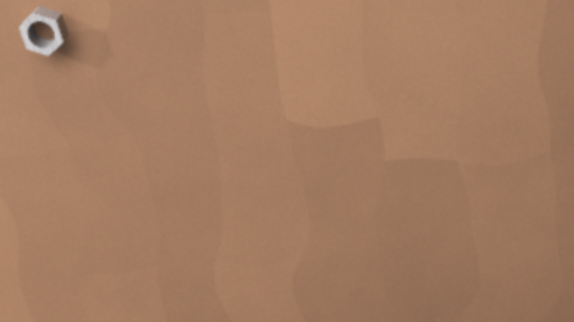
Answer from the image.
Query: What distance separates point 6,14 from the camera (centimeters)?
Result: About 23.4cm
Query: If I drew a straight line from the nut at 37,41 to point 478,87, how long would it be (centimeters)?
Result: About 10.5cm
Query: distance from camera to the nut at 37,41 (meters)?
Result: About 0.234m
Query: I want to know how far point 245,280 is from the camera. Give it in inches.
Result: About 10.5in
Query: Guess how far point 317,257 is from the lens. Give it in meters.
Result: About 0.260m
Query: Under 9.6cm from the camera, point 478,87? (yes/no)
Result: No
